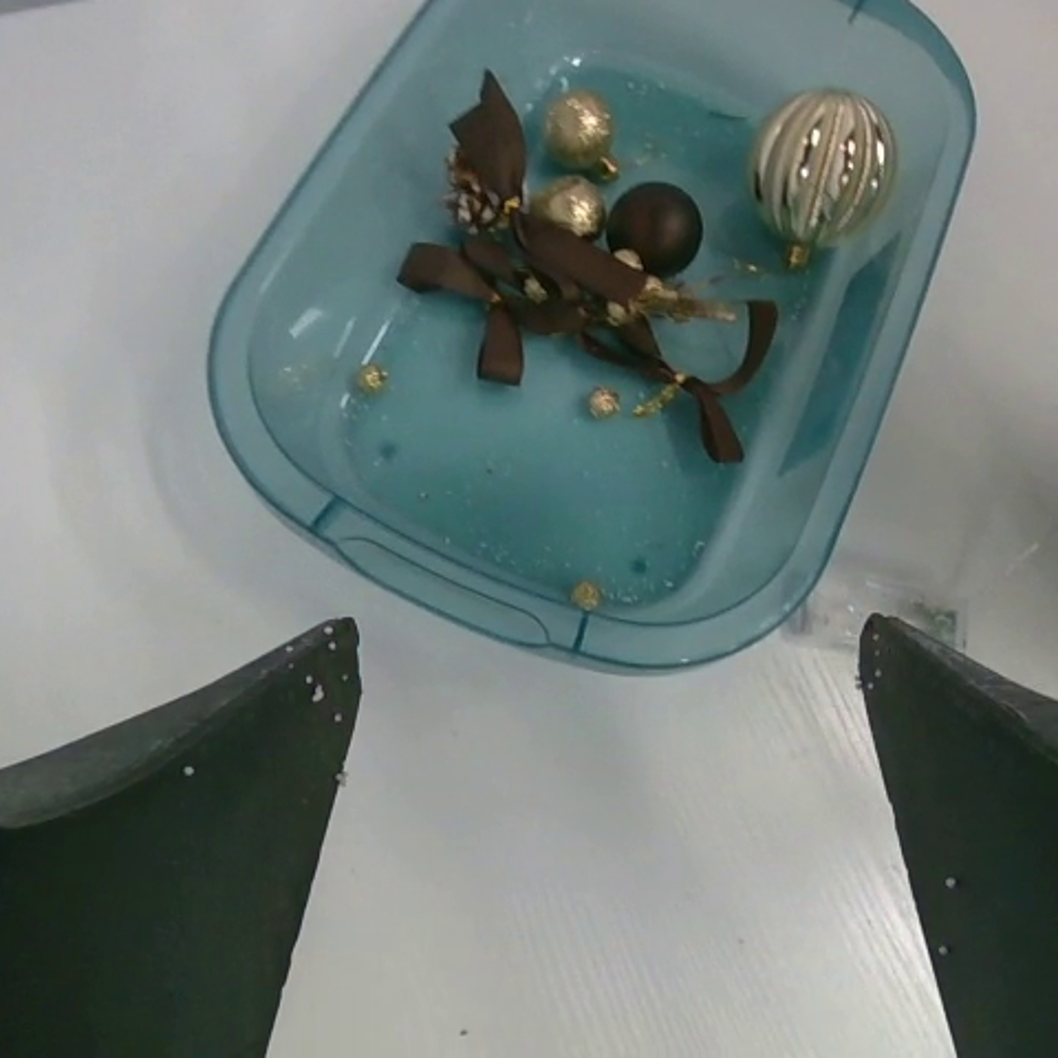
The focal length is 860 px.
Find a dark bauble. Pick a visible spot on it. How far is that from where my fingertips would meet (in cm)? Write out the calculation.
Where the fingertips would meet: pixel (607, 637), depth: about 14.9 cm
Dark bauble: pixel (657, 221), depth: about 40.9 cm
Forward = object depth - fingertip depth = 40.9 - 14.9 = 26.0 cm
Right of the fingertips: about 2.1 cm
Down from the fingertips: about -16.7 cm
Total distance = sqrt(forward^2 + right^2 + down^2) = sqrt(26.0^2 + 2.1^2 + (-16.7)^2) = 31.0 cm
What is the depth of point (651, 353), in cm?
41.5
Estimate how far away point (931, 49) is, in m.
0.419
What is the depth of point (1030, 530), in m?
0.439
